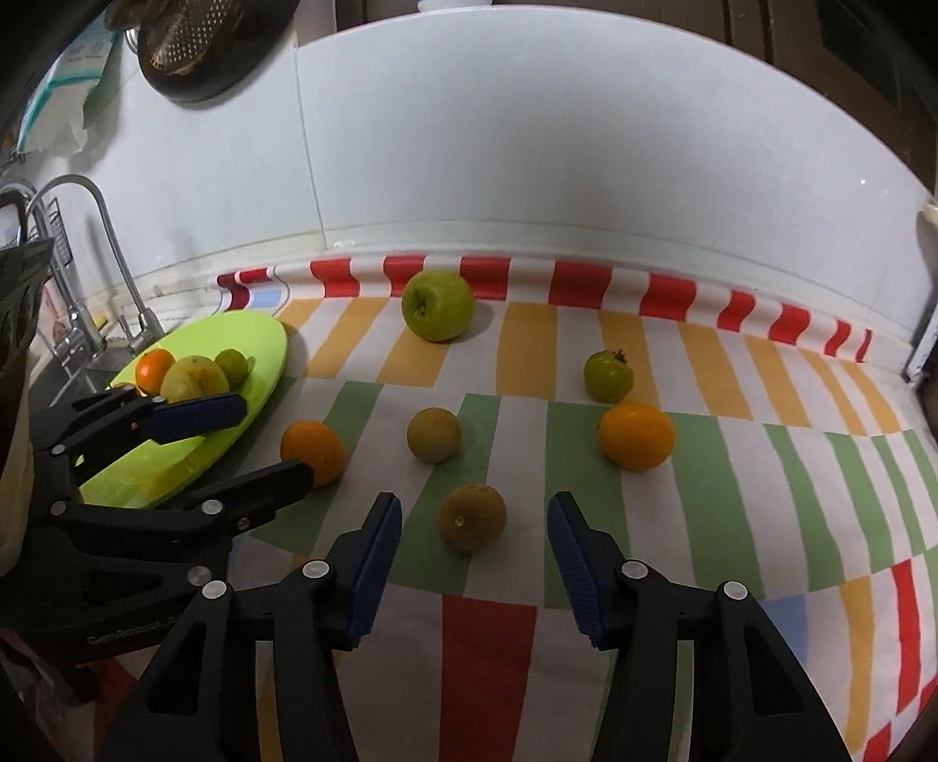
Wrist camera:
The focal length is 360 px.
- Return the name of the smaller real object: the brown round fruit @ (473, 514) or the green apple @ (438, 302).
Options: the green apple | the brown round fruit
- the brown round fruit
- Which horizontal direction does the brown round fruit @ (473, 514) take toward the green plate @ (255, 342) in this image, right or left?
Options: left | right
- left
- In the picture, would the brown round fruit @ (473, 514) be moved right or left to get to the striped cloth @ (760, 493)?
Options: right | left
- right
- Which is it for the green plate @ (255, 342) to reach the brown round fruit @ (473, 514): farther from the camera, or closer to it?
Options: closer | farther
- closer
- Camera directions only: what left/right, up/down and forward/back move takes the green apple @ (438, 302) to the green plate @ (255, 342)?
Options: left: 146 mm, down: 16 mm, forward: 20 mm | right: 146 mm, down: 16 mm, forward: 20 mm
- left: 146 mm, down: 16 mm, forward: 20 mm
